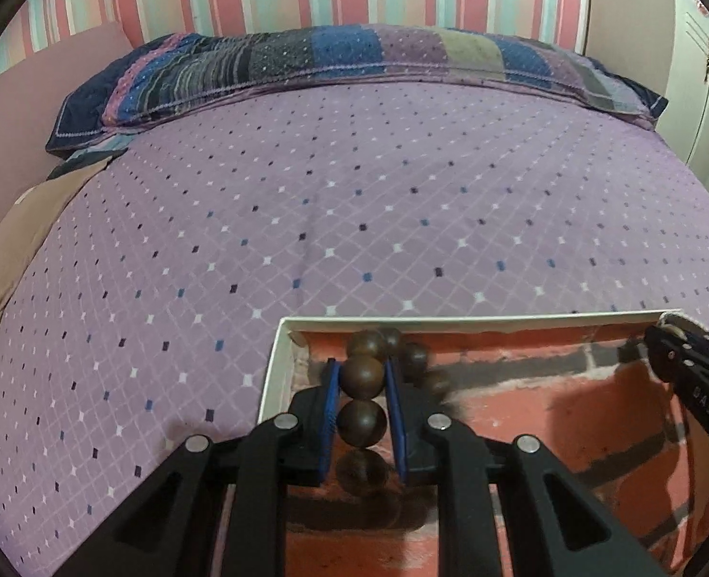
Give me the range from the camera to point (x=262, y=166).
332 millimetres.
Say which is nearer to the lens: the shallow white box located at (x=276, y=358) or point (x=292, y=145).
The shallow white box located at (x=276, y=358).
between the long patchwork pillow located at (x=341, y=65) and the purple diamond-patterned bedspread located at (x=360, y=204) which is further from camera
The long patchwork pillow.
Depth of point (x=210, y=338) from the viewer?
191 millimetres.
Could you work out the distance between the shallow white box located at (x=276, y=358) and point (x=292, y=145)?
316 millimetres.
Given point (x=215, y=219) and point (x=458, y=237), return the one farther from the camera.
Point (x=215, y=219).
